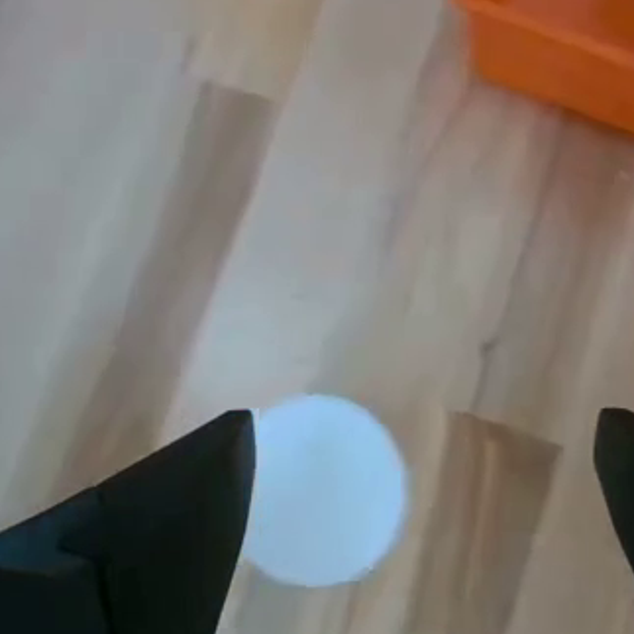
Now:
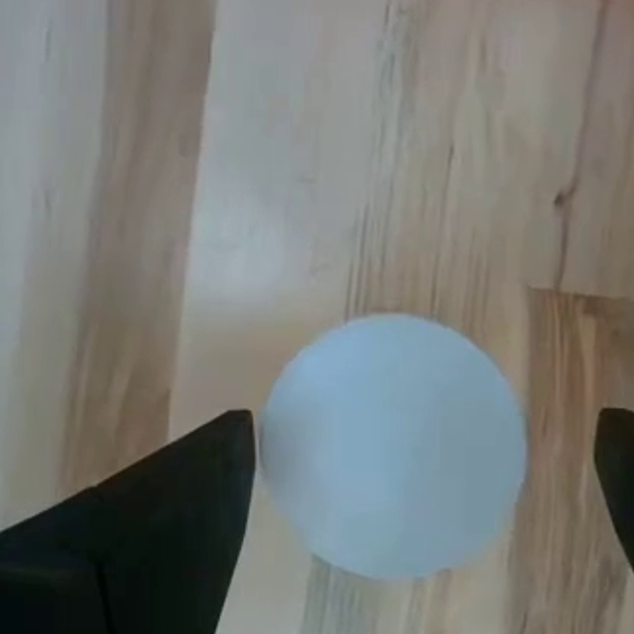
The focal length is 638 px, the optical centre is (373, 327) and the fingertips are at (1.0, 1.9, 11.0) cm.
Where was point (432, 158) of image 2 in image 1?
[396, 301]
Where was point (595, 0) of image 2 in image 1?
[530, 213]
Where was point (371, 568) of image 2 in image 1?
[293, 576]
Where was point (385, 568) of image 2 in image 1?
[296, 575]
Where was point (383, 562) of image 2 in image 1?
[295, 570]
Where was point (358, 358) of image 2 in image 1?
[305, 418]
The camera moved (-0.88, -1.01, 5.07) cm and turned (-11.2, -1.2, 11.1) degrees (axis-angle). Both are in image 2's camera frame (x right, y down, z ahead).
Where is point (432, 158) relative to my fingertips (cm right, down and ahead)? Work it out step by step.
Match in image 1: (396, 301)
Lens distortion: small
With the camera's turn undone = (396, 301) rotated by (11.2, 1.2, -11.1) degrees = (392, 169)
Disparity in x = 392 - 432 = -40 px
Pixels from centre = 392 - 373 = 19 px
Depth = (focal length * move right - pixels from centre * move ahead) / disparity = (638 * (-0.88) - 19 * 5.07) / (-40) = (-561.44 - 96.33) / (-40) = -657.77 / (-40) = 16.4 cm
Right of the camera = (x - centre x) * depth / focal length = (432 - 373) * 16.4 / 638 = 1.5 cm
Down from the camera = (y - centre y) * depth / focal length = (158 - 327) * 16.4 / 638 = -4.3 cm
From the fingertips = (right, down, depth) - fingertips = (1.5, -4.3, 16.4) - (1.0, 1.9, 11.0) = (0.5, -6.2, 5.4) cm
Is that point where the fingertips would close? no
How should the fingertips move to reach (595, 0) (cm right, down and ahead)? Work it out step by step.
Match in image 1: (530, 213)
Lens distortion: small
With the camera's turn undone = (530, 213) rotated by (11.2, 1.2, -11.1) degrees = (515, 45)
Disparity in x = 515 - 595 = -80 px
Pixels from centre = 515 - 373 = 142 px
Depth = (focal length * move right - pixels from centre * move ahead) / disparity = (638 * (-0.88) - 142 * 5.07) / (-80) = (-561.44 - 719.94) / (-80) = -1281.38 / (-80) = 16.0 cm
Right of the camera = (x - centre x) * depth / focal length = (595 - 373) * 16.0 / 638 = 5.6 cm
Down from the camera = (y - centre y) * depth / focal length = (0 - 327) * 16.0 / 638 = -8.2 cm
From the fingertips = (right, down, depth) - fingertips = (5.6, -8.2, 16.0) - (1.0, 1.9, 11.0) = (4.6, -10.1, 5.0) cm
Is that point where the fingertips would close? no
